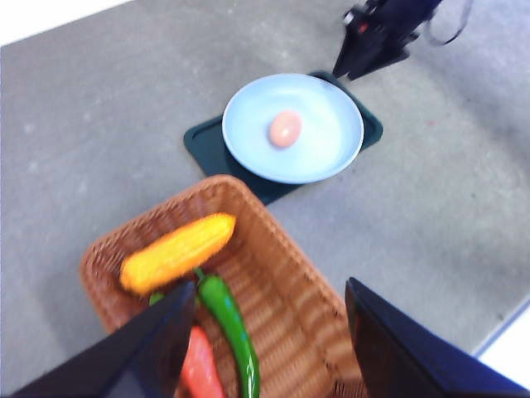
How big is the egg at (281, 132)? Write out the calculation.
Actual size ≈ 5.9 cm
Edge pixels: (272, 142), (299, 115)
Size in pixels = sqrt((299 - 272)^2 + (142 - 115)^2) = 38 px
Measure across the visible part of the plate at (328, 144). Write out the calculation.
Actual size ≈ 20.6 cm
Edge pixels: (223, 128), (363, 128)
Size in pixels = 363 - 223 = 140 px
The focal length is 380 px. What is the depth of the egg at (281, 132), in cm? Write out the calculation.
Distance = focal length * actual size / size in pixels = 380 * 5.9 / 38 = 59.0 cm
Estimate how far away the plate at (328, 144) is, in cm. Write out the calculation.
Distance = focal length * actual size / size in pixels = 380 * 20.6 / 140 = 55.9 cm
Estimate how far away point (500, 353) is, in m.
0.431
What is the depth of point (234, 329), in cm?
38.5
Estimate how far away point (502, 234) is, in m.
0.511
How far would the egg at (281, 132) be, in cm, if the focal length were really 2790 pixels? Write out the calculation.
Distance = focal length * actual size / size in pixels = 2790 * 5.9 / 38 = 433.2 cm
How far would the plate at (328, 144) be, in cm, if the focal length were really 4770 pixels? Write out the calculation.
Distance = focal length * actual size / size in pixels = 4770 * 20.6 / 140 = 701.9 cm
